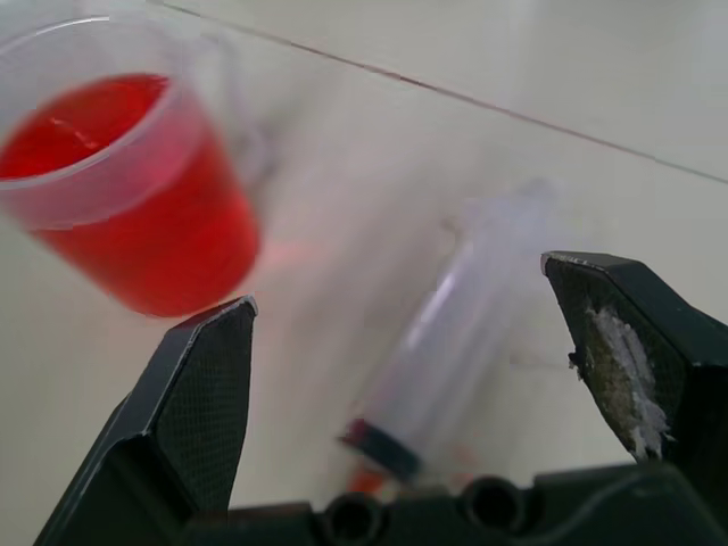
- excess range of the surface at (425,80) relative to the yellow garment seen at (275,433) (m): Not in the image.
- the surface at (215,284) depth (m): 0.200
- syringe (x, y): (456,341)
- the surface at (582,141) ↔ the surface at (560,138) distance (m): 0.012
